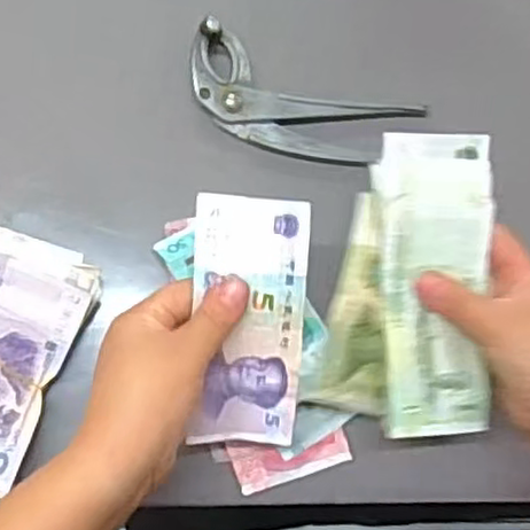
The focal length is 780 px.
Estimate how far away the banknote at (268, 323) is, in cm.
41.4
